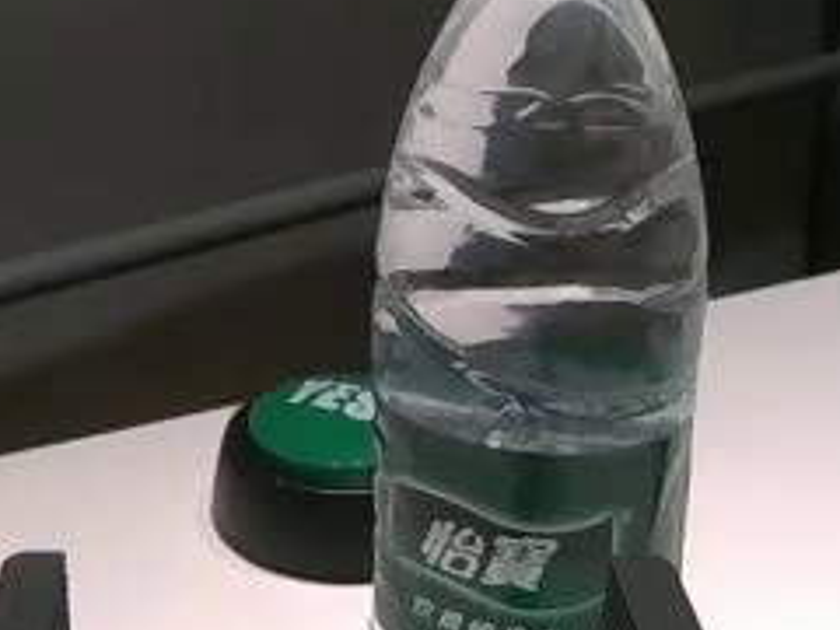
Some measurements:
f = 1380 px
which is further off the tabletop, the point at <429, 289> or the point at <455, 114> The point at <455, 114>
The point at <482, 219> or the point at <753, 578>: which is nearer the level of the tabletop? The point at <753, 578>
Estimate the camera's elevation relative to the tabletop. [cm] 25 cm
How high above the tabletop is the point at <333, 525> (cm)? 2 cm
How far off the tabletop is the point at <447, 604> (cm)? 8 cm
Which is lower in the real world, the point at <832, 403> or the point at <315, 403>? The point at <832, 403>
